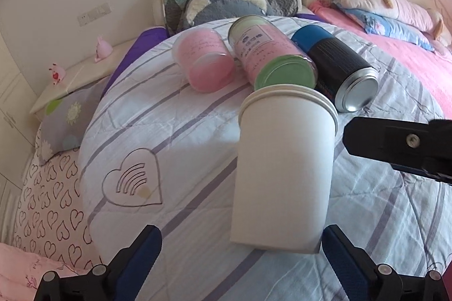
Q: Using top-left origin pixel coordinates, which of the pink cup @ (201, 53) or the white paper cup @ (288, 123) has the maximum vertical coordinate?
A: The white paper cup
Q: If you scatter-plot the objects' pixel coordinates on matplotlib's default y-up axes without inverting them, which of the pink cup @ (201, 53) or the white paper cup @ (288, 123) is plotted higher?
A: The white paper cup
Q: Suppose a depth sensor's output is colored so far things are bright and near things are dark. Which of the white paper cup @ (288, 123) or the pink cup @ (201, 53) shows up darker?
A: The white paper cup
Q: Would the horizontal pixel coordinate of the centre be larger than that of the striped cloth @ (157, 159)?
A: Yes
